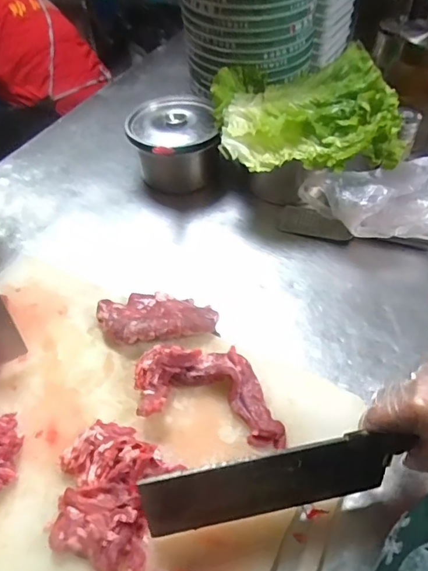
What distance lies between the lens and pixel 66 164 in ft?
2.614

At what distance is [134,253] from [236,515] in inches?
14.89

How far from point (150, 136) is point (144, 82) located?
1.376ft

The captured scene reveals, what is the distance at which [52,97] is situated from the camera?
5.595 ft

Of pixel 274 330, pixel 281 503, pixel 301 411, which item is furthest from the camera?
pixel 274 330

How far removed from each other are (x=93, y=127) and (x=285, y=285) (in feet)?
1.693

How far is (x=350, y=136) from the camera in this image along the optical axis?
59.0 centimetres

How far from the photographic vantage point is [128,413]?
1.608 feet

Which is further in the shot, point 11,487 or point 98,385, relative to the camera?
point 98,385

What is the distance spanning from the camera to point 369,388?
20.19 inches

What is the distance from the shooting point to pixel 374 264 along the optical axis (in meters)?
0.641

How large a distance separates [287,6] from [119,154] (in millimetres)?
367

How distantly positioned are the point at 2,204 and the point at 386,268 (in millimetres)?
593

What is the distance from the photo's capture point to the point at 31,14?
1794 mm

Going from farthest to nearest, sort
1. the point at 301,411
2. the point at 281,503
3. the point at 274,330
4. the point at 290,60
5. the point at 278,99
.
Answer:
the point at 290,60, the point at 278,99, the point at 274,330, the point at 301,411, the point at 281,503

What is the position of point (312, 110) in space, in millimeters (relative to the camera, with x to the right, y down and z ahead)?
(134, -237, 617)

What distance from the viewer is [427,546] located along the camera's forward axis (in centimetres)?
25.4

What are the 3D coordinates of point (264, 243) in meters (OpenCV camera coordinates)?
(0.071, -0.060, 0.656)

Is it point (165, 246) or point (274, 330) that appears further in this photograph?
point (165, 246)

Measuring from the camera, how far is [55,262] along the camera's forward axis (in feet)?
2.133

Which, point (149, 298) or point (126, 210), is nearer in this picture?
point (149, 298)

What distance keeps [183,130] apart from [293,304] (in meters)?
0.323

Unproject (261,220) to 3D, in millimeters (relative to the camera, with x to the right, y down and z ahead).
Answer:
(70, -97, 686)
